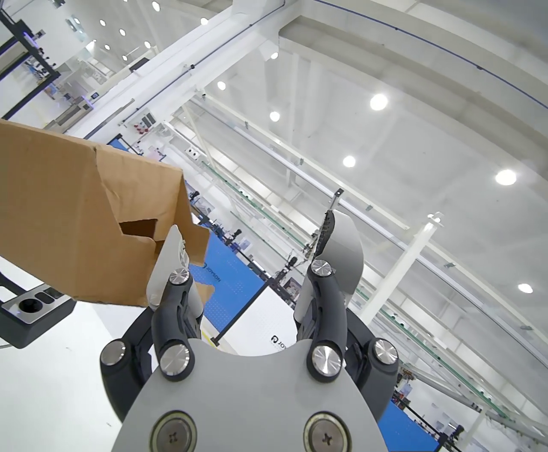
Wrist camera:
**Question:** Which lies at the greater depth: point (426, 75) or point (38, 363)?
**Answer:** point (426, 75)

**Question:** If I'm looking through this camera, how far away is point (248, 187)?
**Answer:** 5.80 m

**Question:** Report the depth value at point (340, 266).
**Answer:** 0.10 m

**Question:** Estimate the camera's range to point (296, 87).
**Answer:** 4.35 m

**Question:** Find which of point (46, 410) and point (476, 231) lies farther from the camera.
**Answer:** point (476, 231)

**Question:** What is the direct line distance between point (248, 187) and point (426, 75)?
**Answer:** 4.41 m

